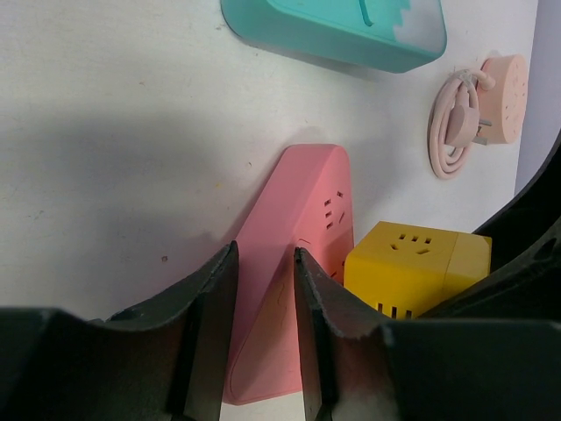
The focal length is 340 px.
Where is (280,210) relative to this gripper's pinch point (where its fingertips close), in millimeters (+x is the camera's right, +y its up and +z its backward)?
(7, 19, -17)

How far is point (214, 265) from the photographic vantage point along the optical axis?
0.379 feet

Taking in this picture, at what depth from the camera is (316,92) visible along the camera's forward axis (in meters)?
0.208

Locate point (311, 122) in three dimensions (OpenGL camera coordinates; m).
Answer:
(0.020, 0.055, -0.209)

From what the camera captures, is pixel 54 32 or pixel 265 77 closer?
pixel 54 32

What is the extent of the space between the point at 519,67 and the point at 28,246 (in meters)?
0.484

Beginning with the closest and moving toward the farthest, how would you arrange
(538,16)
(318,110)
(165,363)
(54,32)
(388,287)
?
1. (165,363)
2. (54,32)
3. (388,287)
4. (318,110)
5. (538,16)

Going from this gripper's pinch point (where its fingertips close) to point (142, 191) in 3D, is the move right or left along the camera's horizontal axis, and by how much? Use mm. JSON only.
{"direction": "left", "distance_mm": 52}

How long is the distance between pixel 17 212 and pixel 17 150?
21 mm

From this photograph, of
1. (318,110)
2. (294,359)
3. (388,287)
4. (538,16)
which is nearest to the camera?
(388,287)

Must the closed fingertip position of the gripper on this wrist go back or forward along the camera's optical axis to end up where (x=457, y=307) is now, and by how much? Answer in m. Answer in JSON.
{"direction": "back", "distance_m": 0.023}

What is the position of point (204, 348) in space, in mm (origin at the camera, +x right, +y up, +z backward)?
(-17, -31, -79)

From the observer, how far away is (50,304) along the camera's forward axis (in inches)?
5.01

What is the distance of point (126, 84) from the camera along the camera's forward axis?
134mm

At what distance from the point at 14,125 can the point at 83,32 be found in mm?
41

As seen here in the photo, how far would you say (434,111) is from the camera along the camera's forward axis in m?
0.317

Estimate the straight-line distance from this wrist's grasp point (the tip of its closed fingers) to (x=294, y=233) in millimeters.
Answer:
17

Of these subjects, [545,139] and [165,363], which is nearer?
[165,363]

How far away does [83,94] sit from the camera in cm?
12.5

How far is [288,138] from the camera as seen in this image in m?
0.198

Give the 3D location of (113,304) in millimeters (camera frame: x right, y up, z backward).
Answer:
(-70, -39, -143)

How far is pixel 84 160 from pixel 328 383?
11.8 centimetres

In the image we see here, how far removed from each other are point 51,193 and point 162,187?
4.2 cm

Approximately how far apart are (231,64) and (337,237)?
0.103 m

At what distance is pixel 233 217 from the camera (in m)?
0.179

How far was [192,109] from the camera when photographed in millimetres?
155

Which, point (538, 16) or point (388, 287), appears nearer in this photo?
point (388, 287)
